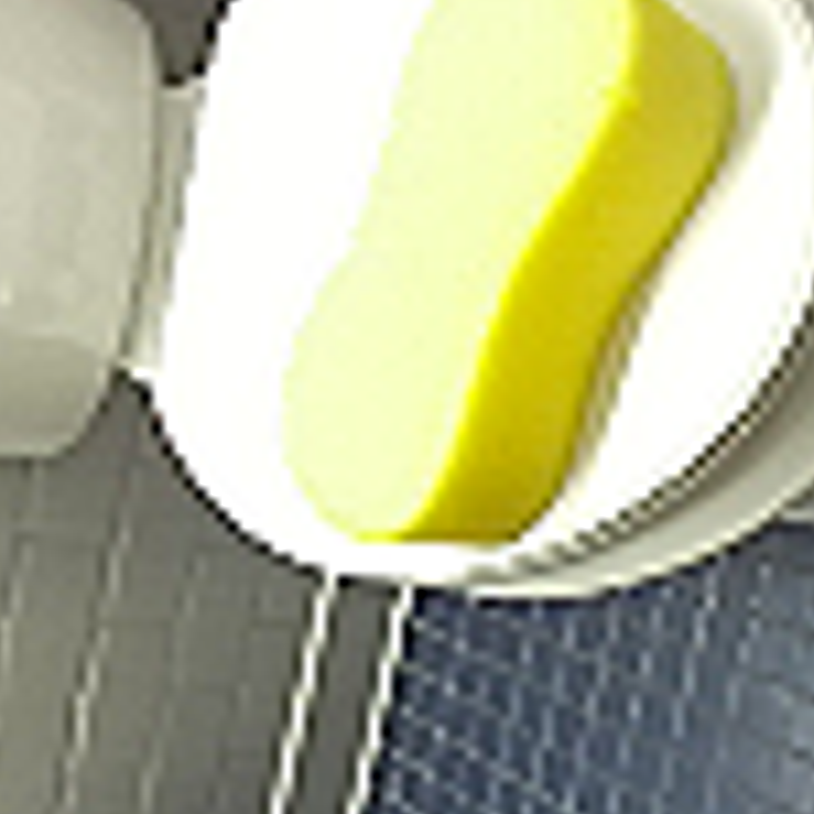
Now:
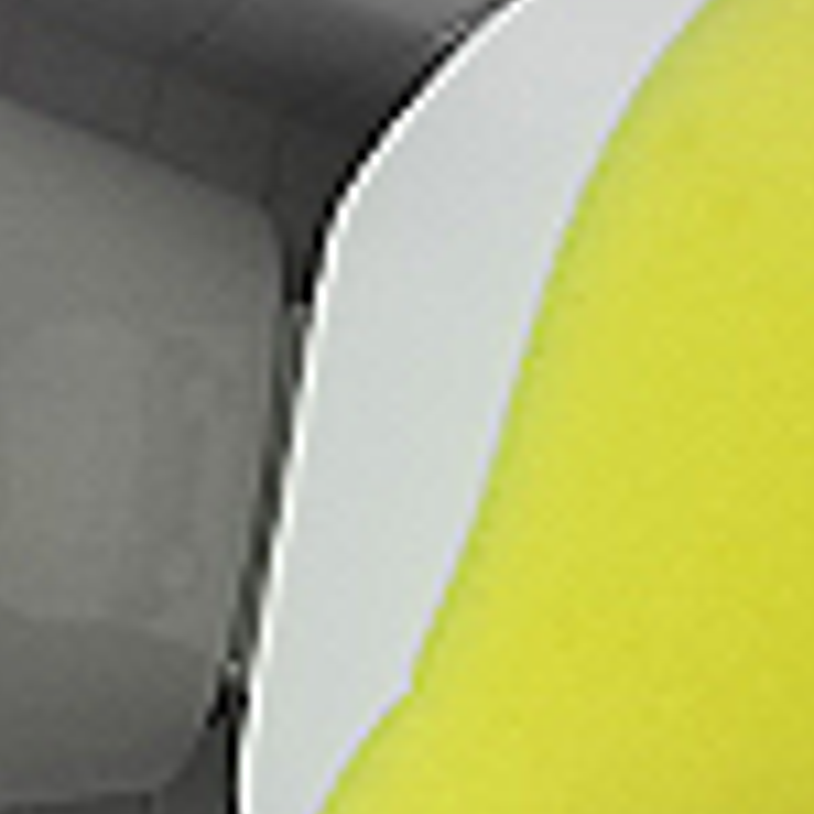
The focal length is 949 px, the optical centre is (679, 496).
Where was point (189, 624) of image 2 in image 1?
[80, 326]
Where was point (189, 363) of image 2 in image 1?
[77, 126]
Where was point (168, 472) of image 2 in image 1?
[62, 206]
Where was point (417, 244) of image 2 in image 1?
[273, 51]
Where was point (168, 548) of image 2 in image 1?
[63, 264]
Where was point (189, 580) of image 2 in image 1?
[79, 291]
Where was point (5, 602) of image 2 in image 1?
out of view
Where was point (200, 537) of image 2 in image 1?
[86, 259]
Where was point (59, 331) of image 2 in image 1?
out of view
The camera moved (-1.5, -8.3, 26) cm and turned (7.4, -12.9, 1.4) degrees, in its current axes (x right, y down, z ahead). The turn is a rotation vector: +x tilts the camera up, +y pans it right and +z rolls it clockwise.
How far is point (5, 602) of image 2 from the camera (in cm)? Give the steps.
In image 1: out of view, so can't triangulate
Depth ≈ 41.6 cm
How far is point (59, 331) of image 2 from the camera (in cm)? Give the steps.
In image 1: out of view, so can't triangulate
Depth ≈ 41.3 cm
